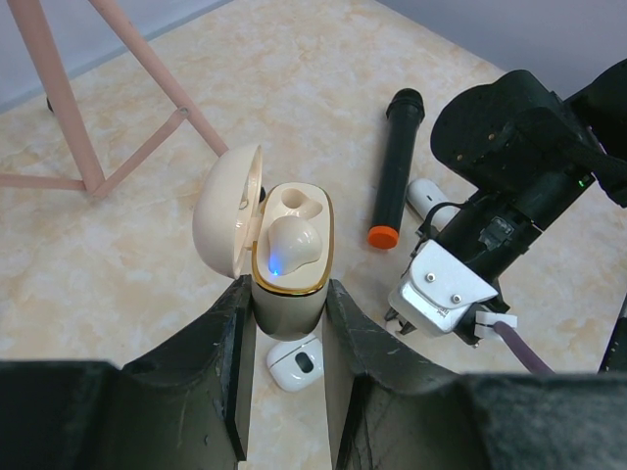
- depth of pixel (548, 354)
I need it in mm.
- Approx. 449 mm.
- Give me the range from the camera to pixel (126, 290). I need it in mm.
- Approx. 402 mm.
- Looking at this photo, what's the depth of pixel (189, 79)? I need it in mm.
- Approx. 580 mm.
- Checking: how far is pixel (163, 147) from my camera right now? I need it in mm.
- Approx. 506 mm.
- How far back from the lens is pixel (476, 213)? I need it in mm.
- Approx. 315 mm.
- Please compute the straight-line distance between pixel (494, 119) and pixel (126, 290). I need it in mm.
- Approx. 348 mm.
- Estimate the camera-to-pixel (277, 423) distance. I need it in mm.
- Approx. 364 mm.
